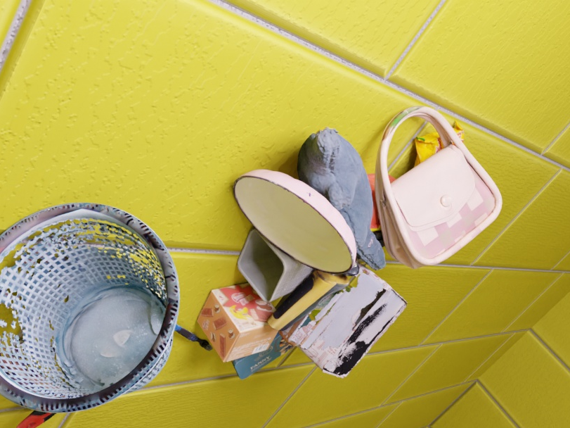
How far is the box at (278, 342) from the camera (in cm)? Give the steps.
Opposite edges: (232, 365), (307, 314)
Physical span ≈ 17.2 cm
Span in the image = √((307 − 232)² + (365 − 314)²) = 91 px
Focal length ≈ 640 px
Depth = focal length × physical span ÷ span in the image = 640 × 17.2 ÷ 91 = 121.0 cm
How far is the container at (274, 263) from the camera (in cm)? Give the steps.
Opposite edges: (248, 232), (309, 275)
Physical span ≈ 11.7 cm
Span in the image = √((309 − 248)² + (275 − 232)²) = 75 px
Depth = focal length × physical span ÷ span in the image = 640 × 11.7 ÷ 75 = 99.8 cm
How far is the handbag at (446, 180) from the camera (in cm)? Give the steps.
Opposite edges: (387, 123), (474, 238)
Physical span ≈ 22.4 cm
Span in the image = √((474 − 387)² + (238 − 123)²) = 144 px
Depth = focal length × physical span ÷ span in the image = 640 × 22.4 ÷ 144 = 99.6 cm
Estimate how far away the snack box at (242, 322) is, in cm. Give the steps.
Opposite edges: (201, 330), (273, 307)
Physical span ≈ 12.3 cm
Span in the image = √((273 − 201)² + (330 − 307)²) = 76 px
Depth = focal length × physical span ÷ span in the image = 640 × 12.3 ÷ 76 = 103.6 cm
